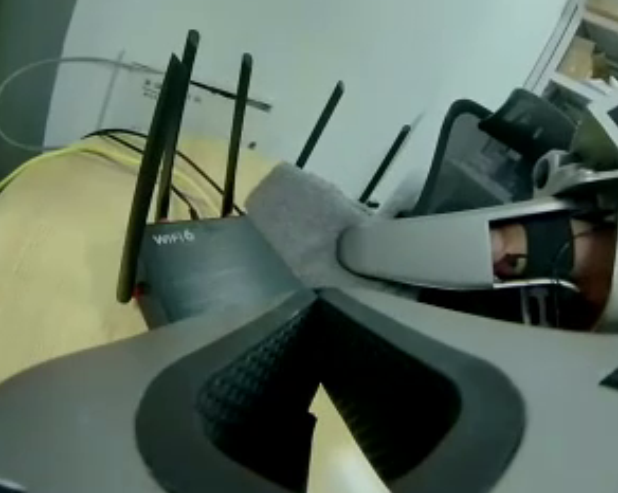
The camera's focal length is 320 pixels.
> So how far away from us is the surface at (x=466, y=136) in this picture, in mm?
867 millimeters
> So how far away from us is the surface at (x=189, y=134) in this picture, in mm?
543 millimeters
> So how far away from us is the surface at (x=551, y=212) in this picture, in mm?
109 millimeters
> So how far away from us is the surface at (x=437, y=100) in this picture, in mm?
871 millimeters
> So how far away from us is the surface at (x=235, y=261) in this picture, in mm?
323 millimeters
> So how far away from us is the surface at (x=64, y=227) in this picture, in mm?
285 millimeters
